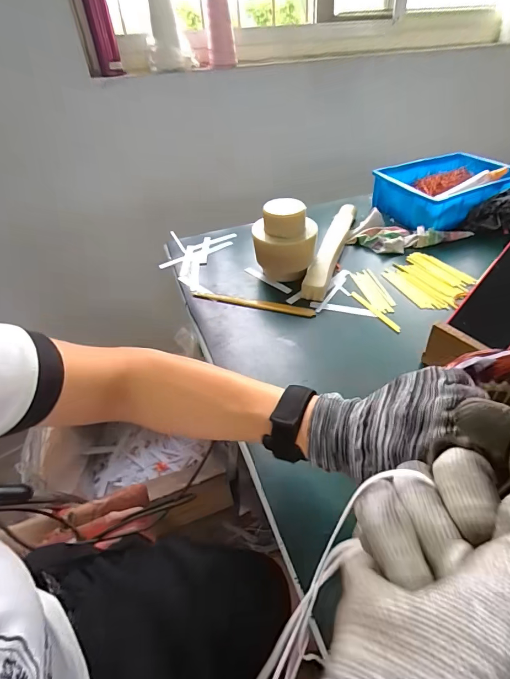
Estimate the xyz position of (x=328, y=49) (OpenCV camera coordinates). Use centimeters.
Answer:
(23.3, -91.3, 104.4)

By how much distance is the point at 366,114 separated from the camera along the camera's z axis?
54.34 inches

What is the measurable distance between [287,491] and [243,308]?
0.296 meters

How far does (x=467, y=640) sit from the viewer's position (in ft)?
0.297

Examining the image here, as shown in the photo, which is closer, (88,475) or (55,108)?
(88,475)

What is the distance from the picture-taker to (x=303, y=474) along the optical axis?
388 mm

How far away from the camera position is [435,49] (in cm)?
113.5

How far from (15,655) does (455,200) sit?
830 millimetres

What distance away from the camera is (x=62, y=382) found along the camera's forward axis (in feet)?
0.931

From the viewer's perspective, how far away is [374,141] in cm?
153.3

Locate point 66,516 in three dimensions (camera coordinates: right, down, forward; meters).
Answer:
(-0.286, 0.267, 0.582)

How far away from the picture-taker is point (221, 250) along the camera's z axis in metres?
0.722

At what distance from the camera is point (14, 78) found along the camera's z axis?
48.87 inches

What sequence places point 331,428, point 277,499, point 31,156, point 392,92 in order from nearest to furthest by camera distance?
1. point 331,428
2. point 277,499
3. point 392,92
4. point 31,156

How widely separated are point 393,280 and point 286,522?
0.434 meters

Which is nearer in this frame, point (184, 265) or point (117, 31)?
point (184, 265)

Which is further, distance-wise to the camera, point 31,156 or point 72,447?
point 31,156

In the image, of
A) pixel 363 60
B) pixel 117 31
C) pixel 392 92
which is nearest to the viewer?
pixel 117 31

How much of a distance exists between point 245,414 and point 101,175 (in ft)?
6.020

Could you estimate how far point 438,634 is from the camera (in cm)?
9.5

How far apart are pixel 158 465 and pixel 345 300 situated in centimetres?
68.9

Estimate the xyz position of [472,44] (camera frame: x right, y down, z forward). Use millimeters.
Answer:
(771, -1045, 1157)

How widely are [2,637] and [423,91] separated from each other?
1.755 meters
